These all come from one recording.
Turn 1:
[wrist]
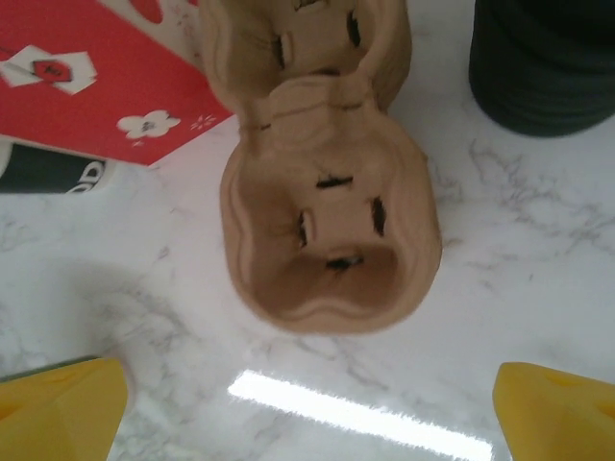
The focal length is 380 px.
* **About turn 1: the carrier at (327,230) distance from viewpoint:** 22cm.
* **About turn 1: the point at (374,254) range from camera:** 21cm.
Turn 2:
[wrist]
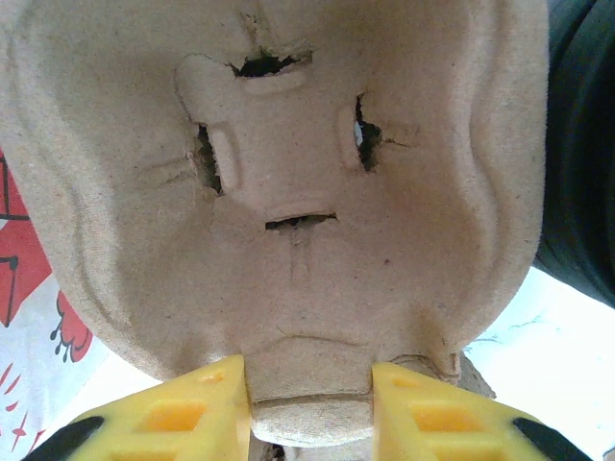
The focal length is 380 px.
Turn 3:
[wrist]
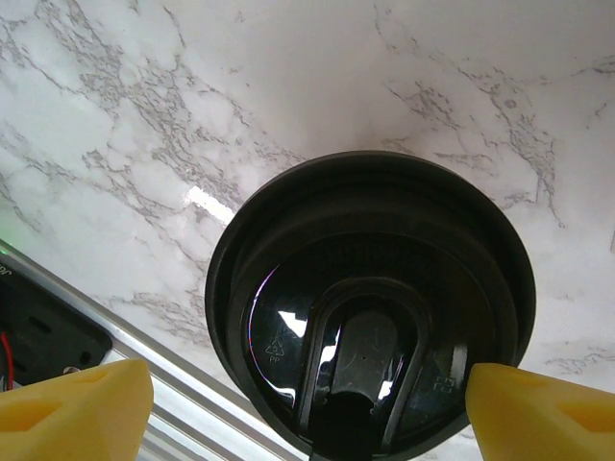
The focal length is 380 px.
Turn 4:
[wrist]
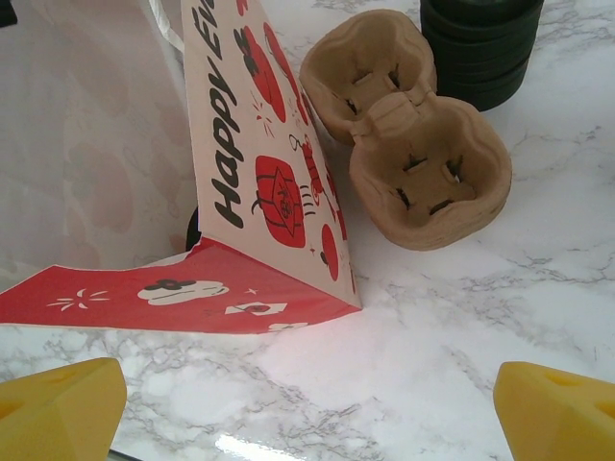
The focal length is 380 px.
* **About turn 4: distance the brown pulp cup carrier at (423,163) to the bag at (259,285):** 20cm.
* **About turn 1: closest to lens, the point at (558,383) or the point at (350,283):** The point at (558,383).
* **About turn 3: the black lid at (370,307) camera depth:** 9cm.
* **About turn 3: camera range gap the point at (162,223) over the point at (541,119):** 4cm.
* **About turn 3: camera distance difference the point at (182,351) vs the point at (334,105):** 6cm.
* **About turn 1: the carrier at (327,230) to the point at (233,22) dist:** 13cm.
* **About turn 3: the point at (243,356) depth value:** 10cm.
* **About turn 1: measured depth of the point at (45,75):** 18cm.
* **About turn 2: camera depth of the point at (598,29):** 6cm.
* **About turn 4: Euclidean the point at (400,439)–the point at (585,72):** 36cm.
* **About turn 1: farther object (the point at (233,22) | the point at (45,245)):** The point at (45,245).
